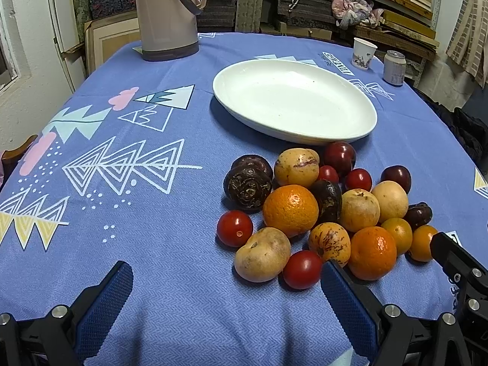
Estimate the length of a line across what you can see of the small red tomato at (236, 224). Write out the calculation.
Actual size ≈ 3.0 cm
Edges: (223, 243), (245, 213)
Size in the image = √((245 − 223)² + (243 − 213)²) = 37 px
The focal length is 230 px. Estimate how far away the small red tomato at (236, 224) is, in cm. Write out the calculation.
Depth = focal length × actual size / size in the image = 230 × 3.0 / 37 = 18.6 cm
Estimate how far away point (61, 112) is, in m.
0.344
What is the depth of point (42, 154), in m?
0.276
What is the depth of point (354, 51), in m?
0.501
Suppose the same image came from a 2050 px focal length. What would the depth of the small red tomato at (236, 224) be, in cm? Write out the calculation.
Depth = focal length × actual size / size in the image = 2050 × 3.0 / 37 = 166.2 cm
